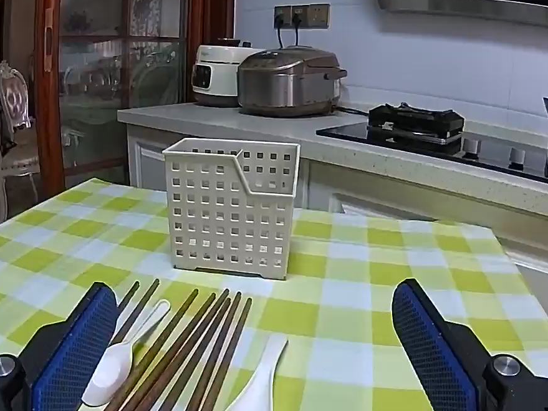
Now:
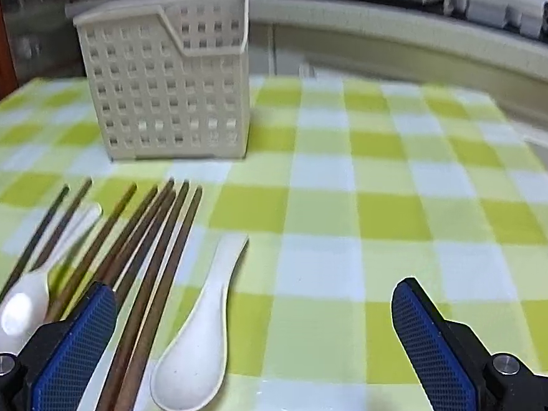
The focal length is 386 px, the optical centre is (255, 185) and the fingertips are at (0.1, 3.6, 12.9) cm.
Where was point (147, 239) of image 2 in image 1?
[209, 331]
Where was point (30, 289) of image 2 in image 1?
[115, 357]
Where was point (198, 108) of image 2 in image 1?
[253, 236]
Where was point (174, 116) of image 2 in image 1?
[233, 241]
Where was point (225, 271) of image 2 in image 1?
[272, 359]
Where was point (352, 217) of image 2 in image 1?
[367, 329]
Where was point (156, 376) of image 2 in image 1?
out of view
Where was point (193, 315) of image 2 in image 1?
[248, 387]
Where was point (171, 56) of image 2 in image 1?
[238, 193]
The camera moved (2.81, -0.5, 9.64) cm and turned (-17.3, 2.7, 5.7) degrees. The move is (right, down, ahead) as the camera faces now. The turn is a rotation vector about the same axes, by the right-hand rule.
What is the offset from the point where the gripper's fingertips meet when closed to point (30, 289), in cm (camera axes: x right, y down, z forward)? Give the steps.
Match in image 1: (115, 357)
Lens distortion: too large to triangulate
Depth: about 21.2 cm
Right of the camera: about -14.5 cm
Down from the camera: about 6.7 cm
From the fingertips = (right, down, depth) - fingertips = (-14.5, 6.7, 21.2) - (0.1, 3.6, 12.9) = (-14.6, 3.1, 8.3) cm
Is that point where the fingertips would close? no
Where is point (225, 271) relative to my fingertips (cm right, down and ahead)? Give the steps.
Match in image 1: (272, 359)
Lens distortion: too large to triangulate
Depth: about 24.4 cm
Right of the camera: about -1.9 cm
Down from the camera: about 5.6 cm
From the fingertips = (right, down, depth) - fingertips = (-1.9, 5.6, 24.4) - (0.1, 3.6, 12.9) = (-2.0, 2.0, 11.5) cm
Is that point where the fingertips would close? no
